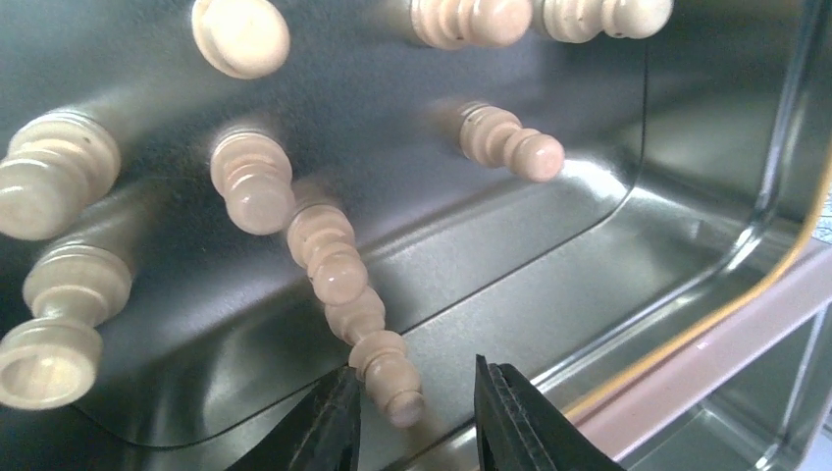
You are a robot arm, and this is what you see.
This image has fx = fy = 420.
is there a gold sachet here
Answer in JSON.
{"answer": false}

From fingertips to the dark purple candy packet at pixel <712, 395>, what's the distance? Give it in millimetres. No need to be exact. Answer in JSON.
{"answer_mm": null}

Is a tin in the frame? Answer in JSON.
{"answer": true}

